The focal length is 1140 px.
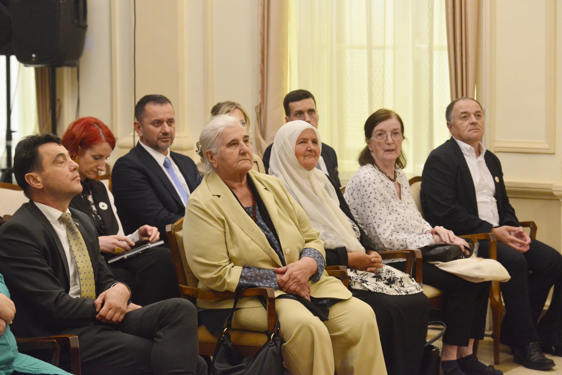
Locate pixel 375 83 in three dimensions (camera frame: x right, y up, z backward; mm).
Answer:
(741, 814, -8930)

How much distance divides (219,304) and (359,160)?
85.8 inches

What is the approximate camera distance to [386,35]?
8.86 metres

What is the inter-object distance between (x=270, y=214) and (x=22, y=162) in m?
1.23

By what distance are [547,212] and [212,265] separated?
412 cm

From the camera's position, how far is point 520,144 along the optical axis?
817 centimetres

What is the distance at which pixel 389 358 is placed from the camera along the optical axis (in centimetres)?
521

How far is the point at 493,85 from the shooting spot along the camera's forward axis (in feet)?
27.2

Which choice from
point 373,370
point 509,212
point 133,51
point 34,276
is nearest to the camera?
point 34,276

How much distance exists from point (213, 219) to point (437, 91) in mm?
4369

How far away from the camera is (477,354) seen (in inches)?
273

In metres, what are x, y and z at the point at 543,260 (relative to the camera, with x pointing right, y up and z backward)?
(1.61, -0.45, -6.97)

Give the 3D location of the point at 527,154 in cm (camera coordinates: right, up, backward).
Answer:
(177, 24, -817)

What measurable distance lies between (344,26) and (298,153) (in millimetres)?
3411

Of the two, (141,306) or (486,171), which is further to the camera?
(486,171)

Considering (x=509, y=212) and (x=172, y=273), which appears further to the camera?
(x=509, y=212)

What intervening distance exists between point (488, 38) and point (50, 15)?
10.4 feet

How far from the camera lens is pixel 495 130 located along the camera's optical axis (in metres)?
8.35

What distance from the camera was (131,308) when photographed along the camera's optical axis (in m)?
4.36

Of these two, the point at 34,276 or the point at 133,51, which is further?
the point at 133,51

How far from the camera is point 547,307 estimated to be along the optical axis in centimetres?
798

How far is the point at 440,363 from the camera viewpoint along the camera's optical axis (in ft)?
17.6

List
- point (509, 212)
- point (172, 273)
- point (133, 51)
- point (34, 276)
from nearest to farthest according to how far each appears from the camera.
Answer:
point (34, 276), point (172, 273), point (509, 212), point (133, 51)
